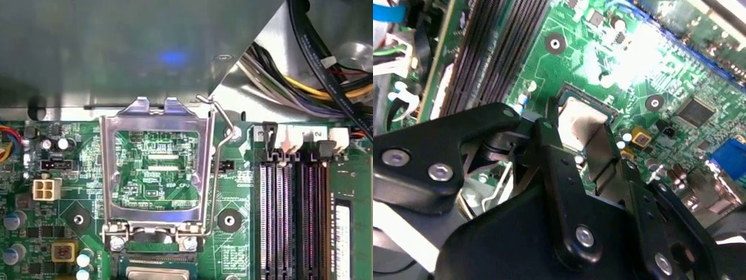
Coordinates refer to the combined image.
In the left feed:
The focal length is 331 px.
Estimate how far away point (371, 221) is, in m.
0.126
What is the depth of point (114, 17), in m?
0.073
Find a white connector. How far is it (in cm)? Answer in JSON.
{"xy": [45, 188], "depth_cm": 15.4}
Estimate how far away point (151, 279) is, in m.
0.156
